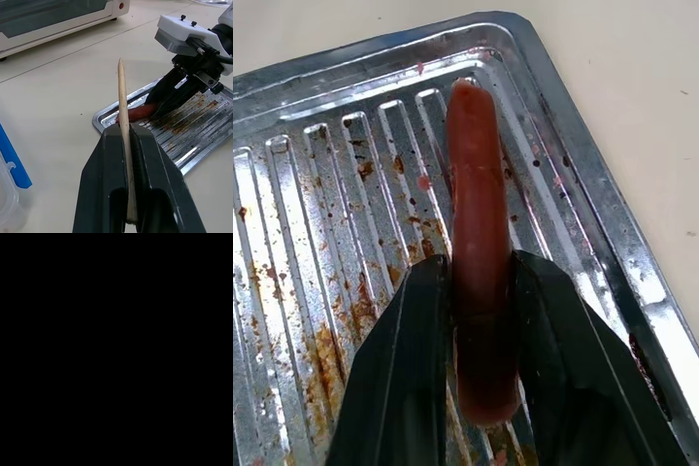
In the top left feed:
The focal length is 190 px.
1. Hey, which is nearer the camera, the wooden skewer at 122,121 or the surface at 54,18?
The wooden skewer at 122,121 is closer to the camera.
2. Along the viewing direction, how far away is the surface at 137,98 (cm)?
Depth: 28.8 cm.
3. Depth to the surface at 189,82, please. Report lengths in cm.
I'd estimate 23.9 cm.
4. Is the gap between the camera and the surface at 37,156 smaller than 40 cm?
Yes
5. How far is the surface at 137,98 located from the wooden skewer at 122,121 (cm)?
roughly 19.7 cm
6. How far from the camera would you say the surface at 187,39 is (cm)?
Maybe 19.6 cm.
